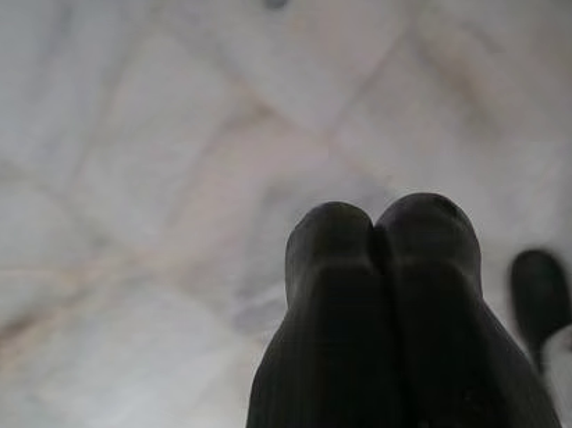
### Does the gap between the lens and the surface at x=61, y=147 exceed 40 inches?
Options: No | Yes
No

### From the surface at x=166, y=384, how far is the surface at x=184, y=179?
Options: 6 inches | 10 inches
10 inches

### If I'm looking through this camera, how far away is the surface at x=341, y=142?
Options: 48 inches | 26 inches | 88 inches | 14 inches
26 inches

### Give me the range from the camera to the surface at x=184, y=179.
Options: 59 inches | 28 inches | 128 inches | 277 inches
28 inches

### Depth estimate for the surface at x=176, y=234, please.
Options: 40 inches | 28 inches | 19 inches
28 inches

